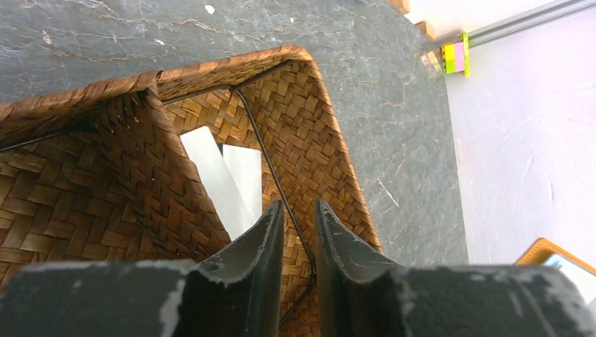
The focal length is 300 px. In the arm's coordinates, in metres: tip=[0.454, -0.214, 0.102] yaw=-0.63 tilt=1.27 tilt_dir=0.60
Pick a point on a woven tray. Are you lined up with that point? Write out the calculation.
Woven tray: at (104, 200)
Spot straight below the gripper: (205, 217)
Offset right in the picture ≈ -0.061 m
Offset up in the picture ≈ 0.006 m
Picture right, in the arm's axes = (cos(yaw), sin(yaw)) = (cos(-0.63), sin(-0.63)) = (0.808, -0.589)
Picture up, in the arm's axes = (-sin(yaw), cos(yaw)) = (0.589, 0.808)
Move = offset right × picture right + offset up × picture up = -0.061 × (0.808, -0.589) + 0.006 × (0.589, 0.808) = (-0.046, 0.041) m
New position = tip + move = (0.454, -0.214) + (-0.046, 0.041) = (0.408, -0.173) m
Length of the move = √((-0.046)² + 0.041²) = 0.062 m
Lined up (within 0.02 m)? 0.062 ≥ 0.02, so no
